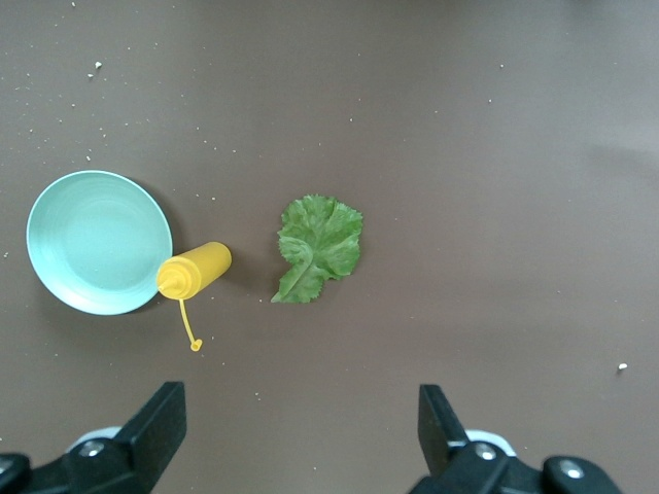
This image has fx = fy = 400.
Leave the rightmost of the two items and take the other. Which one gets taken, the yellow squeeze bottle at [186, 273] or the green lettuce leaf at [321, 231]?
the yellow squeeze bottle

If a tracker's offset is estimated x minus true x (rightward positive), and it put the estimate on the green lettuce leaf at [321, 231] when the truth was the yellow squeeze bottle at [186, 273], is the offset negative or positive?
positive

